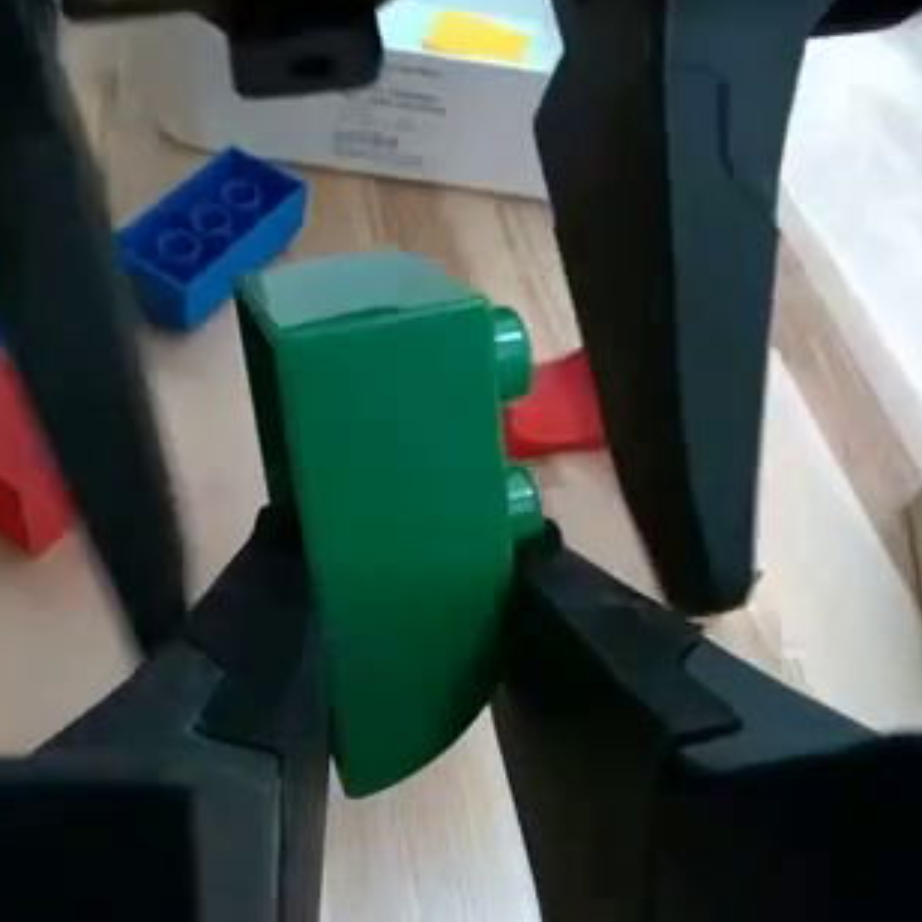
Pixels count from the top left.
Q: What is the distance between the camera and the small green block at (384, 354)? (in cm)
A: 8.3 cm
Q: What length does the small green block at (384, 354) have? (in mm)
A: 47 mm
